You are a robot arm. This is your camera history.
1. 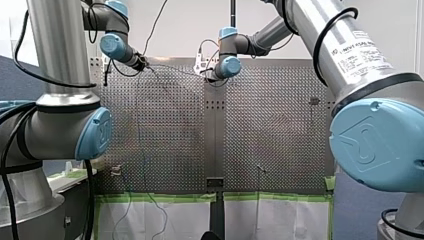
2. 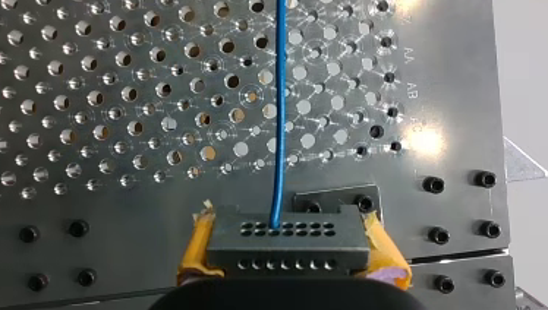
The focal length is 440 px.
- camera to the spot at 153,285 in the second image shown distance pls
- 26.6 cm.
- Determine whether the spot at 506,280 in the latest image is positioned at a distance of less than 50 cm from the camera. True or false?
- True.
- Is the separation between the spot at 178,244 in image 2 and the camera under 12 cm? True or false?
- False.
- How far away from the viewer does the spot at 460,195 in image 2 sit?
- 25.8 cm.
